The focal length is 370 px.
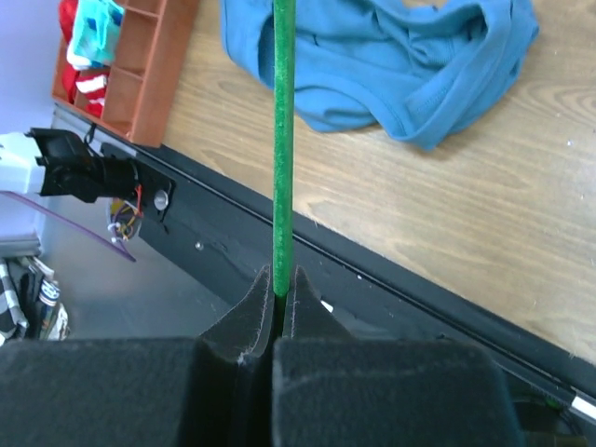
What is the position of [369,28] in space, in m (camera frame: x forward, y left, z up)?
(0.349, -0.066, 0.190)

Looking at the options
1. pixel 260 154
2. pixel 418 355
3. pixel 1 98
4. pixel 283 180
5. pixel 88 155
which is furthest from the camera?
pixel 1 98

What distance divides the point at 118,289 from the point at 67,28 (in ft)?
1.442

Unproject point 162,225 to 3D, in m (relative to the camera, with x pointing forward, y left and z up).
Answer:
(0.559, 0.211, 0.000)

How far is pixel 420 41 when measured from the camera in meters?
0.312

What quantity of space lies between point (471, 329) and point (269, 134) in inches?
12.18

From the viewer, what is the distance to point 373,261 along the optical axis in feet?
1.271

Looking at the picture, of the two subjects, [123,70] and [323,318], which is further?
[123,70]

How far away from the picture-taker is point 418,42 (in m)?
0.312

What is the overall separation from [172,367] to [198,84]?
0.542 meters

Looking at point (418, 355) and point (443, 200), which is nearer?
point (418, 355)

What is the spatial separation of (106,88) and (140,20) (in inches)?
4.49

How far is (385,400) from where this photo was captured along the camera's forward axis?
1.19 inches

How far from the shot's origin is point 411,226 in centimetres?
36.4

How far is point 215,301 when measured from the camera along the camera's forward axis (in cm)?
50.5

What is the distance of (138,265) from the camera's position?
1.953ft

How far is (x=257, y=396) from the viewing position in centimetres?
5.8
